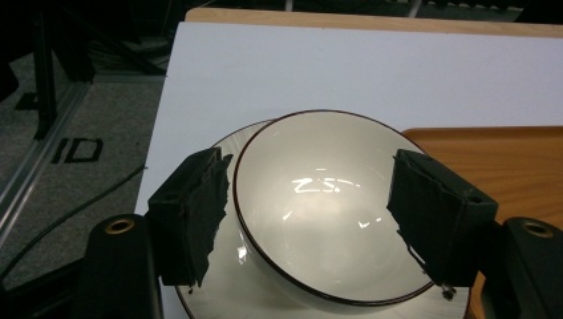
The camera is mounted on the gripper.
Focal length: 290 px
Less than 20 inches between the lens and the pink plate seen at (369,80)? No pink plate in view, so I can't say.
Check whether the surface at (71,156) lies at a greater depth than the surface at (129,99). No
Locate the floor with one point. (75,152)
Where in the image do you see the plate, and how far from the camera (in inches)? (229,141), 8.4 inches
